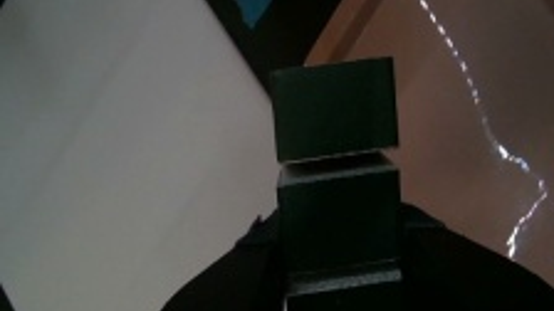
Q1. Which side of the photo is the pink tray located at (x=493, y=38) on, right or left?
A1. Right

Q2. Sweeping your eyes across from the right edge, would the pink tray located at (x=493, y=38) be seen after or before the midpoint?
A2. Before

